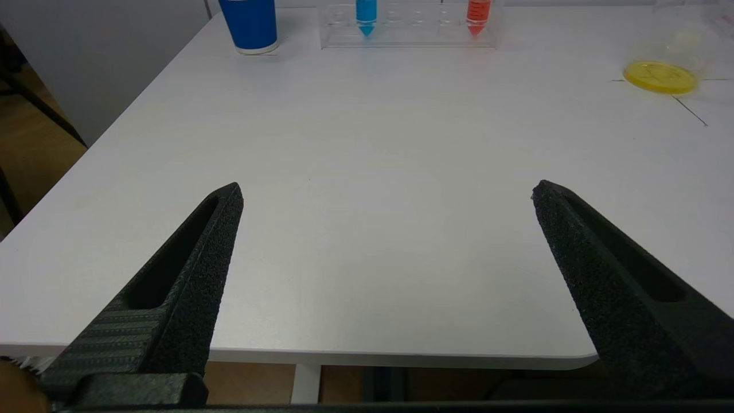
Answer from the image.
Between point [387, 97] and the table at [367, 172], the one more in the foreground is the table at [367, 172].
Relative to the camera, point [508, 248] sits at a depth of 0.262 metres.
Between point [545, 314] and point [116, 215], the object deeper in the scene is point [116, 215].
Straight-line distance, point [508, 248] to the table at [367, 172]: 0.131 metres.
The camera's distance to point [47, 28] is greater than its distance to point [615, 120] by 0.355 metres.
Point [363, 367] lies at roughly 0.253 metres from the camera.
